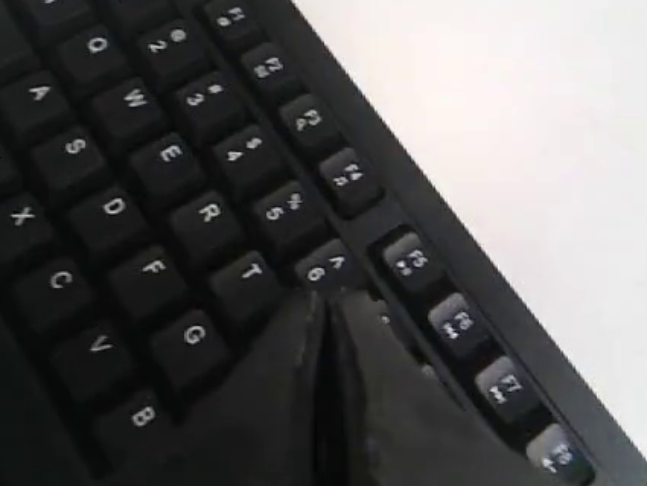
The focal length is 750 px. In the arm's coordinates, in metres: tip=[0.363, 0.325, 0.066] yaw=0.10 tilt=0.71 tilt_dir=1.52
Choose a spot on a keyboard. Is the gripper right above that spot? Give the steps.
Keyboard: pixel (101, 147)
Going straight down, the gripper lands at: (272, 405)
Offset right in the image ≈ -0.049 m
Offset up in the image ≈ 0.063 m
Image right, in the arm's axes = (cos(yaw), sin(yaw)) = (cos(0.10), sin(0.10)) = (0.995, 0.100)
Image up, in the arm's axes = (-sin(yaw), cos(yaw)) = (-0.100, 0.995)
Move = offset right · image right + offset up · image up = -0.049 · (0.995, 0.100) + 0.063 · (-0.100, 0.995) = (-0.055, 0.058) m
Goal = tip + move = (0.363, 0.325) + (-0.055, 0.058) = (0.308, 0.383) m
Distance to move = √((-0.055)² + 0.058²) = 0.080 m
Lined up (within 0.02 m)? 0.080 ≥ 0.02, so no
